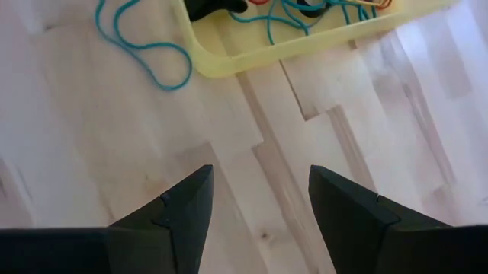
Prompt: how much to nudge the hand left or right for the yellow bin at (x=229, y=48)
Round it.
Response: left 2 cm

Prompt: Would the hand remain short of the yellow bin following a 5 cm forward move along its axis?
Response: yep

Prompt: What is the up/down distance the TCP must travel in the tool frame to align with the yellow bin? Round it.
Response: up 5 cm

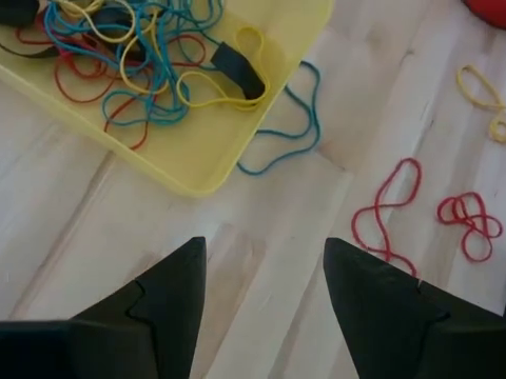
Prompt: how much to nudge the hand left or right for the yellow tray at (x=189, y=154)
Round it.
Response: left 5 cm

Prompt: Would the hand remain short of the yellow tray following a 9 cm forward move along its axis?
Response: yep

